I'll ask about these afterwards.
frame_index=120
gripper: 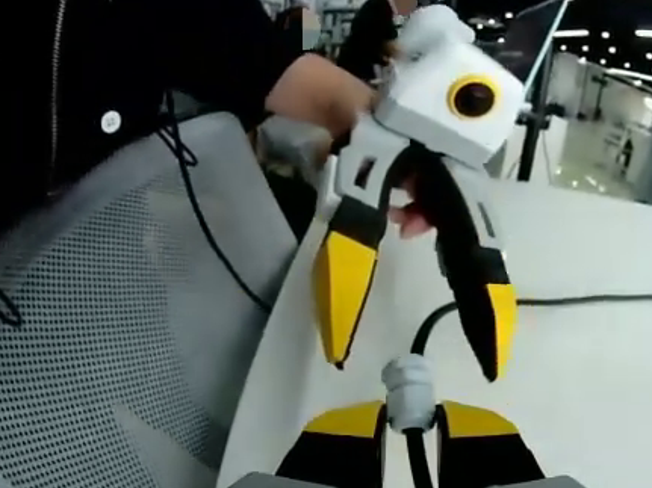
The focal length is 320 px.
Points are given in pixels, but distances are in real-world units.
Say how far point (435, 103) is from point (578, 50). 600.5 centimeters
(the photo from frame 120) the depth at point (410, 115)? 16.0 centimeters
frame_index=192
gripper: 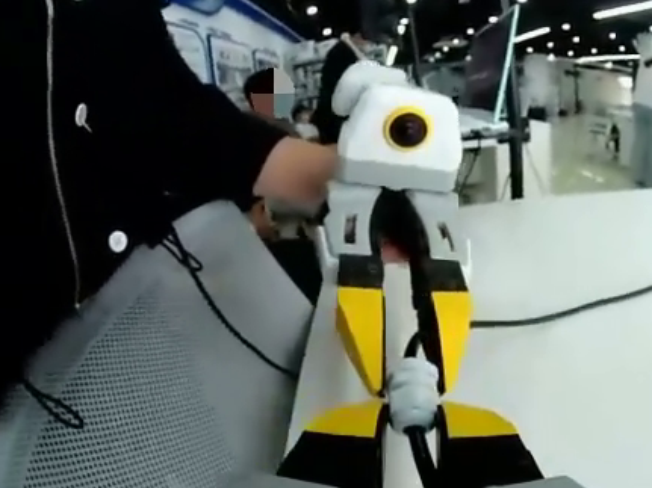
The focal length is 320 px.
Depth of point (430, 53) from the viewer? 419.3 centimeters
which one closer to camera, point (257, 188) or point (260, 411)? point (260, 411)
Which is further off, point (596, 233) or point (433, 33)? point (433, 33)
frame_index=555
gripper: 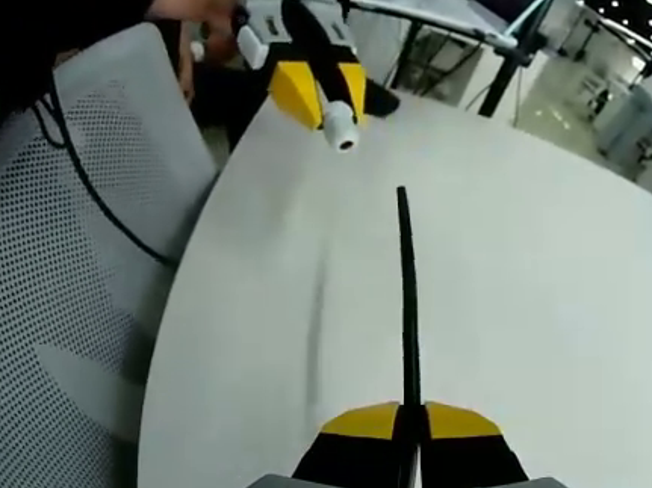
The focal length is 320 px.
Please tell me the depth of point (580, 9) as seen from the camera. 287.8 centimeters
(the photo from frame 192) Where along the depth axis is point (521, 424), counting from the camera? 17.4 centimeters
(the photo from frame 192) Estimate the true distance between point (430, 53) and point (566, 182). 301.5 centimeters
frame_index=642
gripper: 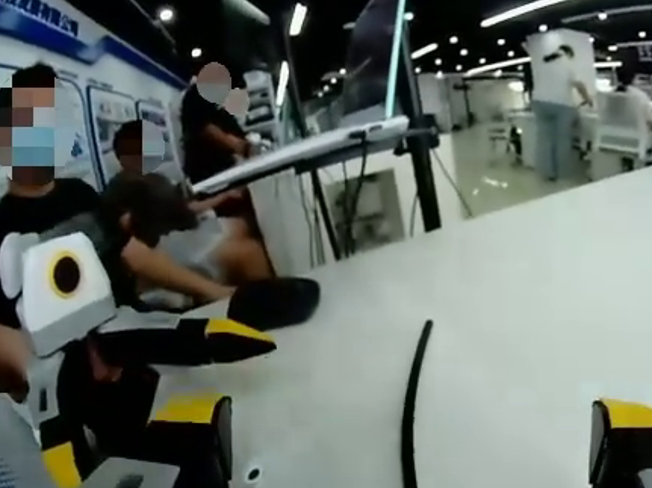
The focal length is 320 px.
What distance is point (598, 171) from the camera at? 225.3 centimeters
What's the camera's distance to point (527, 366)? 16.4 centimeters
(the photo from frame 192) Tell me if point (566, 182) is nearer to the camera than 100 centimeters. no
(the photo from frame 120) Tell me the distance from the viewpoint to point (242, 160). 32.0 centimeters
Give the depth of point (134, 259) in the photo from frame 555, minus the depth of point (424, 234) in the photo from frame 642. -20.0 centimeters
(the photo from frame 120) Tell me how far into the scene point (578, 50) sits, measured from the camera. 334.9 centimeters
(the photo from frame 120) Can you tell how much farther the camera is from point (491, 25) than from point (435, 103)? 343.7 centimeters
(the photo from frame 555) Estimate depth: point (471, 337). 22.9 centimeters
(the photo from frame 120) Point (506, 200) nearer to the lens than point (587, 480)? no
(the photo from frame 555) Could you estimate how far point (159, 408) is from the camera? 17.2 centimeters
